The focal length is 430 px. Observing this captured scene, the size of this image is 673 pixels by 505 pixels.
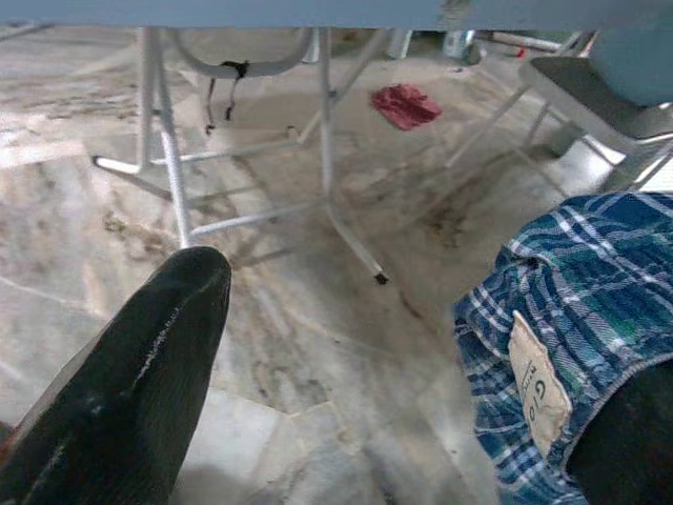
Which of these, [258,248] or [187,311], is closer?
[187,311]

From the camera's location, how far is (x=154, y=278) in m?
0.081

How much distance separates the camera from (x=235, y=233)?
104.3 centimetres

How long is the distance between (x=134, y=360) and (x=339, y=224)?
963 mm

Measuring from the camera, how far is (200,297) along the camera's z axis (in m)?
0.080

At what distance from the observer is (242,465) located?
2.501ft

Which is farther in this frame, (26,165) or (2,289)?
(26,165)

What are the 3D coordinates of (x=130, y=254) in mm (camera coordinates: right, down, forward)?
(-466, 4, 947)

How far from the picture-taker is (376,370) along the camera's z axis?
922mm

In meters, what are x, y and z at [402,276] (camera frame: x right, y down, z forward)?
(0.153, 0.060, 1.086)

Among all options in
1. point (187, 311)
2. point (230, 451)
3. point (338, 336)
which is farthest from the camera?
point (338, 336)

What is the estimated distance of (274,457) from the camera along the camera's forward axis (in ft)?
2.569

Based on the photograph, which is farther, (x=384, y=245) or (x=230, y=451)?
(x=384, y=245)

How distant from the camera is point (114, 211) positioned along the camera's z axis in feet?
3.287

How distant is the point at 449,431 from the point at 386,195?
653 millimetres

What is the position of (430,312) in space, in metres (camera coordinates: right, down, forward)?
(0.216, 0.147, 1.041)

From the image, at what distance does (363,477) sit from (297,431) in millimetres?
148

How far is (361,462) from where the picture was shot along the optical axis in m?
0.813

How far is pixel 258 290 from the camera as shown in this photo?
0.964 metres

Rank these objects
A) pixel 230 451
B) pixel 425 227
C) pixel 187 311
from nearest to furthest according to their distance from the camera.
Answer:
pixel 187 311 → pixel 230 451 → pixel 425 227

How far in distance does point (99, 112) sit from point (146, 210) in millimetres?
387

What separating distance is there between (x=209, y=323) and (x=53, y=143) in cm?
124.9

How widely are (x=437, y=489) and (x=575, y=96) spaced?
0.959 m
